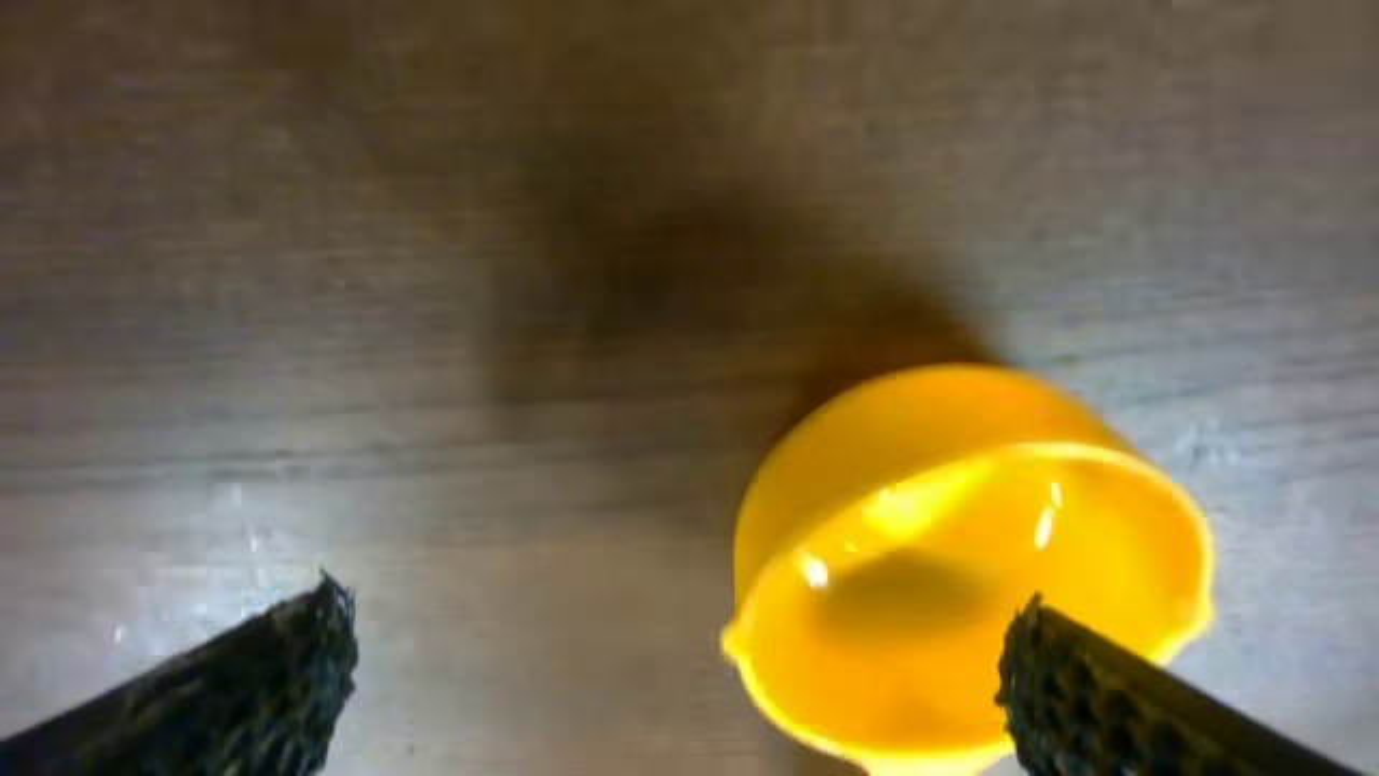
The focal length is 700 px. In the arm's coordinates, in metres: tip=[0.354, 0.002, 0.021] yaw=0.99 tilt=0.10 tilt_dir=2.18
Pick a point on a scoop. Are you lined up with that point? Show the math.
Scoop: pixel (972, 563)
Where the gripper would land: (679, 513)
Offset right in the image: about 0.052 m
Offset up in the image: about -0.008 m
Image right, in the arm's axes = (cos(yaw), sin(yaw)) = (cos(0.99), sin(0.99)) = (0.549, 0.836)
Image up, in the arm's axes = (-sin(yaw), cos(yaw)) = (-0.836, 0.549)
Move = offset right * image right + offset up * image up = 0.052 * (0.549, 0.836) + (-0.008) * (-0.836, 0.549) = (0.035, 0.039) m
Target = tip + move = (0.354, 0.002) + (0.035, 0.039) = (0.389, 0.041) m
Distance to move = sqrt(0.035^2 + 0.039^2) = 0.052 m
Lined up (within 0.02 m)? 0.052 >= 0.02, so no
